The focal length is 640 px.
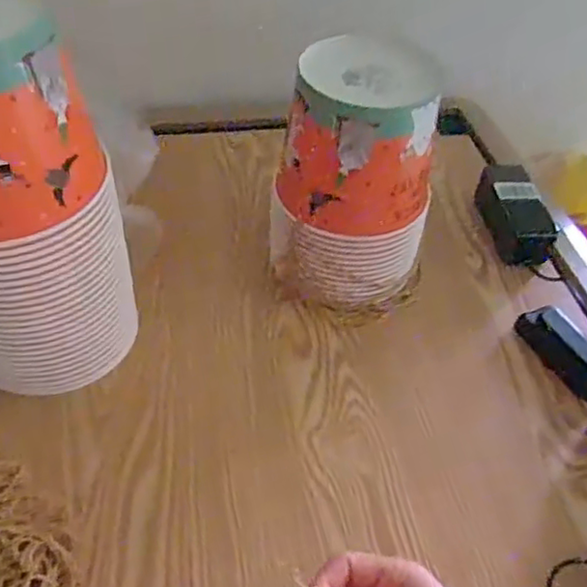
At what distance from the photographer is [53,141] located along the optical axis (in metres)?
0.433

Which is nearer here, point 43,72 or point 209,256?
point 43,72

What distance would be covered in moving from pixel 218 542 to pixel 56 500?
0.135 metres

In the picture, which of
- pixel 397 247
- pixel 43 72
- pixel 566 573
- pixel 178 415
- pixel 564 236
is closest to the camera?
pixel 43 72

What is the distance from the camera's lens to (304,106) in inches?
22.22

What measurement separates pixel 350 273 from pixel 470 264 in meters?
0.172

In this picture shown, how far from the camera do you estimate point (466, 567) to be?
51.0 centimetres

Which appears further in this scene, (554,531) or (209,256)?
(209,256)

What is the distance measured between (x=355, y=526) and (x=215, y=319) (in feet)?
0.816

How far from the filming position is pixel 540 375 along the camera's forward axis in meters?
0.639

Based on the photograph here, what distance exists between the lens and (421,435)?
580 mm

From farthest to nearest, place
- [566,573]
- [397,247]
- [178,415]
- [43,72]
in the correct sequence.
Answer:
[397,247]
[178,415]
[566,573]
[43,72]

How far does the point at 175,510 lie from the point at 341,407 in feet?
0.573

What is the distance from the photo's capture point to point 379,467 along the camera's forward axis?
55.8 centimetres

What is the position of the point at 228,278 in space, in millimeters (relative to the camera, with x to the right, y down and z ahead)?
(-71, -16, 690)

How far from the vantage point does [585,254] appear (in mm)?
777

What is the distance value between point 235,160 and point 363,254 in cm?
29.7

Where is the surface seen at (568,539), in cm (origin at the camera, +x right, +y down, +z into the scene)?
(22.5, 20.1, 52.6)

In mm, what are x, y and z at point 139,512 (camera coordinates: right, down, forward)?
(-125, 178, 519)

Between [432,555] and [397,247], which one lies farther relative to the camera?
[397,247]

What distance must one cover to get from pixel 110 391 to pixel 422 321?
0.321m

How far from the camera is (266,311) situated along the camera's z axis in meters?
0.663

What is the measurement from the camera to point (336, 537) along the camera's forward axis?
0.516 m
